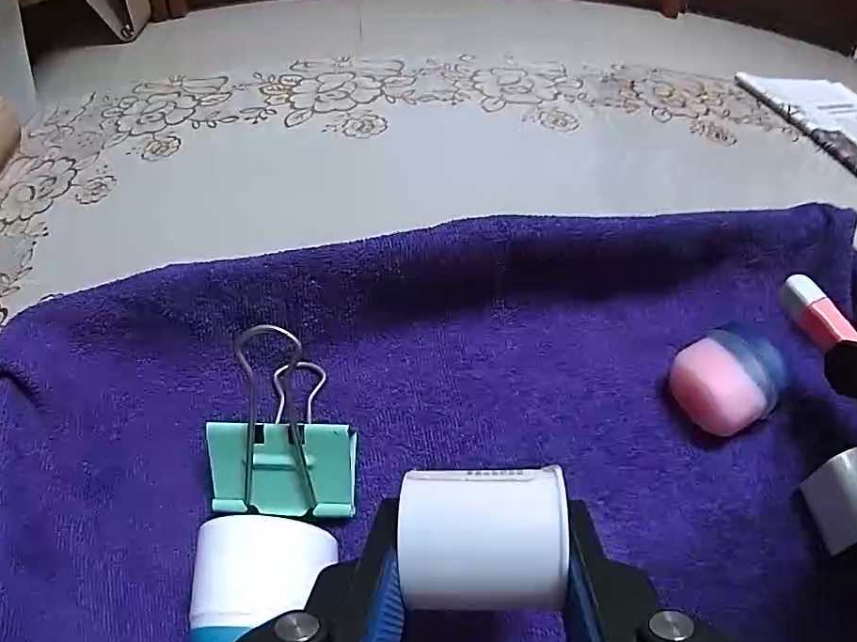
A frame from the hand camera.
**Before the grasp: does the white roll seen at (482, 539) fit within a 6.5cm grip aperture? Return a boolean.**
True

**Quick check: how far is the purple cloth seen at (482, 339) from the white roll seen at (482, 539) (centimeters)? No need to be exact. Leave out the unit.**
11

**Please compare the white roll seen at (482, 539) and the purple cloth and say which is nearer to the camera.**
white roll

